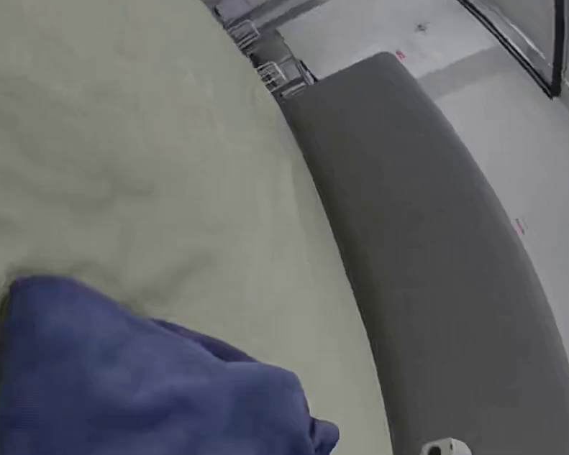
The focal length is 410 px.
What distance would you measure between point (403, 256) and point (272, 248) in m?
0.72

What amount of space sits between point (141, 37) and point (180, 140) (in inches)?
6.76

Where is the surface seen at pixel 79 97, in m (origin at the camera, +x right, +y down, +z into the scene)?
(-0.132, -0.095, 0.250)

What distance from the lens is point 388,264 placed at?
1155 mm

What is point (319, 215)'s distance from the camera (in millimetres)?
1137

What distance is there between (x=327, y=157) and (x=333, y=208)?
0.21 metres

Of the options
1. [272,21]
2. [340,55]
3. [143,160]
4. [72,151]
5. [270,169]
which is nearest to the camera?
[72,151]

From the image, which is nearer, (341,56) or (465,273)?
(465,273)

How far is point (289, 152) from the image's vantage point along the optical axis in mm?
1153

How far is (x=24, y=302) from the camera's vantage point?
0.13m

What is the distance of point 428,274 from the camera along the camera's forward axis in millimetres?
1096

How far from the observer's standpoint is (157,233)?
0.26 metres

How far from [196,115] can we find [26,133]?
31.0cm

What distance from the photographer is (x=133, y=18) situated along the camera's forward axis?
1.515ft

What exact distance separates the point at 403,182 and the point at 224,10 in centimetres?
648.7

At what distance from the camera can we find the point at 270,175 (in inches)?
28.55

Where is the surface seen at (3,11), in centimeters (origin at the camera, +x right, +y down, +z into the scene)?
(-17.0, -16.0, 21.2)

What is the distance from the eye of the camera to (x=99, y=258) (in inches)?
7.63

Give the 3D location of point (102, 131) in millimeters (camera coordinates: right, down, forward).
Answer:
(-117, -70, 256)

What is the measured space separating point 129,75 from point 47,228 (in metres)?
0.24

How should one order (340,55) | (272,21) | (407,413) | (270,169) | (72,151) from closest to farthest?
(72,151) → (270,169) → (407,413) → (272,21) → (340,55)

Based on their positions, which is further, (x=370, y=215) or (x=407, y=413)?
(x=370, y=215)

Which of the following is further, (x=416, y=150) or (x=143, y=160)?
(x=416, y=150)
